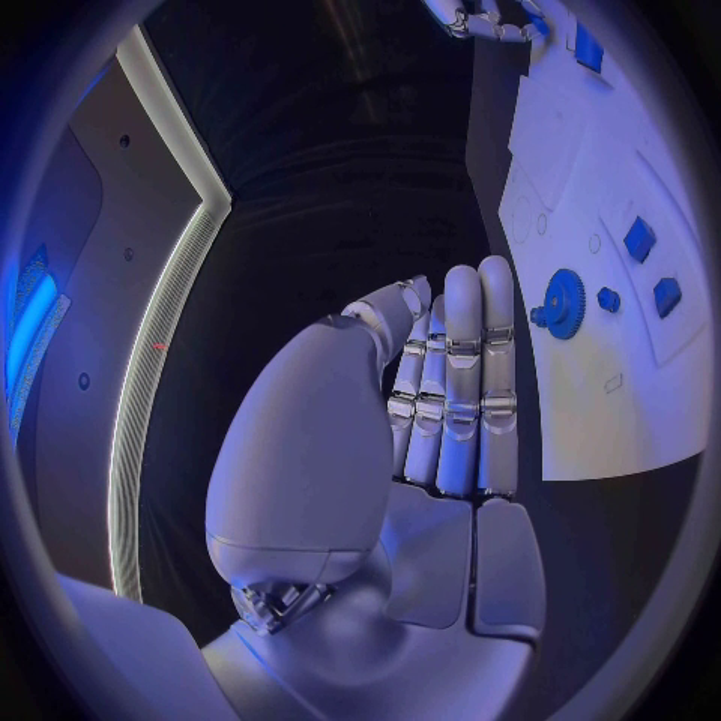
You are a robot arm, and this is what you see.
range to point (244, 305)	89 cm
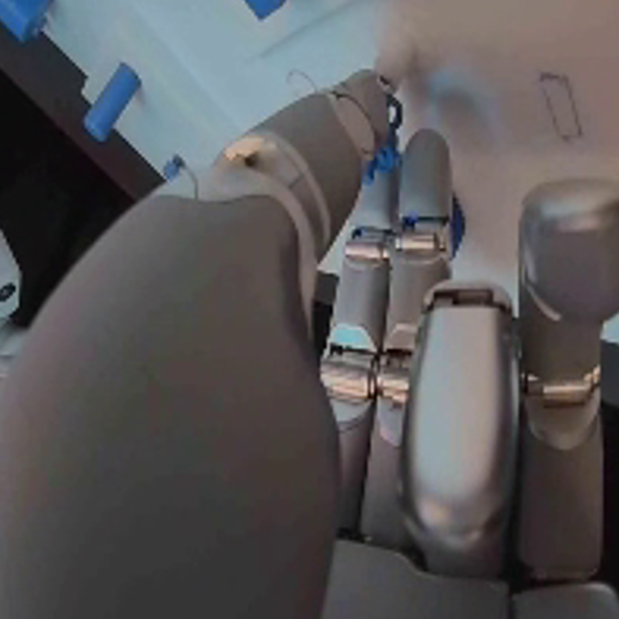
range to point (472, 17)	10 cm
